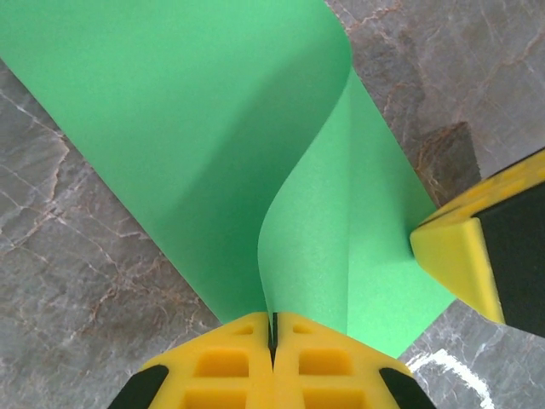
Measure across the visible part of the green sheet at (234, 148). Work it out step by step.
Physical size ≈ 9.6 cm
Edge pixels: (142, 226), (350, 53)
Size in the image = sqrt((350 - 142)^2 + (226 - 53)^2) = 271 px
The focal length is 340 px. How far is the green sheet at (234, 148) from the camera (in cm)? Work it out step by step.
Distance from the camera = focal length * physical size / size in the image = 340 * 9.6 / 271 = 12.0 cm
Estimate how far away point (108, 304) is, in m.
0.105
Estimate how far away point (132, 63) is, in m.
0.101
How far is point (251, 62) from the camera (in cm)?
11.3
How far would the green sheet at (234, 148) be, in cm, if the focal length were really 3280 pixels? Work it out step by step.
Distance from the camera = focal length * physical size / size in the image = 3280 * 9.6 / 271 = 116.2 cm
